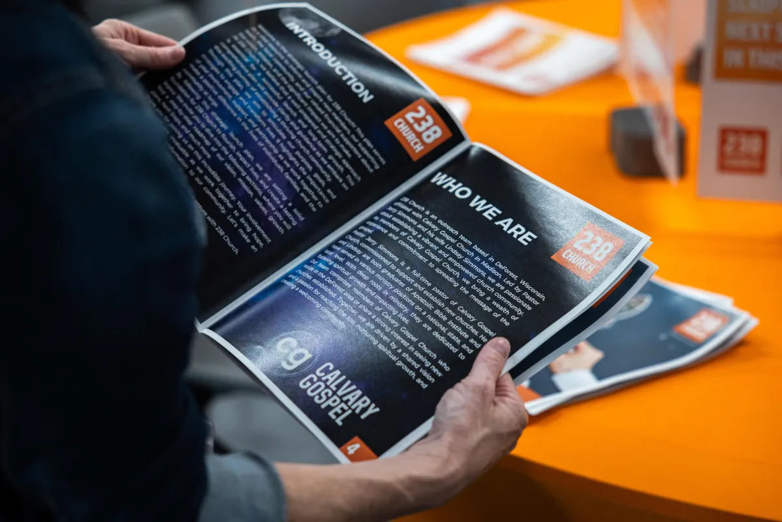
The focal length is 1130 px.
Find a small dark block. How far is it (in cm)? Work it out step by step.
Position in the image: (638, 143)
Opposite edges: (610, 117), (680, 177)
Apparent span = √((680 - 610)² + (177 - 117)²) = 92 px
True span ≈ 10.2 cm
Depth = focal length × true span / apparent span = 1130 × 10.2 / 92 = 125.3 cm
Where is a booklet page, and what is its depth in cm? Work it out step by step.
Position in the image: (425, 299)
Opposite edges: (266, 383), (597, 211)
Apparent span = √((597 - 266)² + (383 - 211)²) = 373 px
True span ≈ 29.2 cm
Depth = focal length × true span / apparent span = 1130 × 29.2 / 373 = 88.5 cm
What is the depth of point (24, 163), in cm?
58.9
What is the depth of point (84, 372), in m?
0.615
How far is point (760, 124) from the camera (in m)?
1.128
